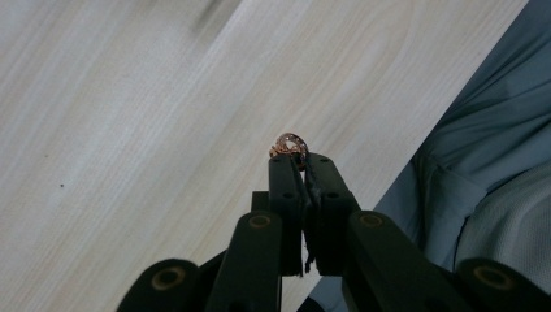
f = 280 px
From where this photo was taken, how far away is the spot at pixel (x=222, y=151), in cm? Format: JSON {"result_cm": 17}
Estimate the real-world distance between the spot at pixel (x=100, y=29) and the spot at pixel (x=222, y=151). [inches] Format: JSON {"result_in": 4}
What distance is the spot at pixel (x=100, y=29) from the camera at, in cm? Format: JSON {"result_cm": 16}
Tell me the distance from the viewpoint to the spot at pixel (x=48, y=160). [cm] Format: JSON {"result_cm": 16}
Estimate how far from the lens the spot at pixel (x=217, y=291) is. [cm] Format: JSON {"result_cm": 5}
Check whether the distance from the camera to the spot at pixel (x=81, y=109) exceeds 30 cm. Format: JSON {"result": false}
